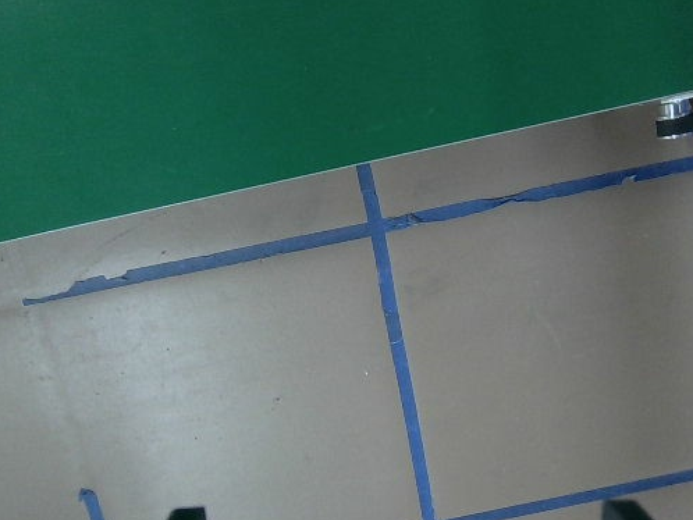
The distance from the camera to the spot at (281, 191) is 43.9 cm.
Taking depth into account, the spot at (206, 13) and the spot at (522, 430) are 35.8 cm apart.
The spot at (38, 455) sits 46.9 cm from the camera.
The estimated depth of the spot at (267, 191) from the camera is 43.9 cm.
The spot at (267, 191) lies at a distance from the spot at (682, 320) of about 31.5 cm.
The spot at (38, 455) and the spot at (281, 191) are 26.4 cm apart.
The depth of the spot at (522, 430) is 47.9 cm.
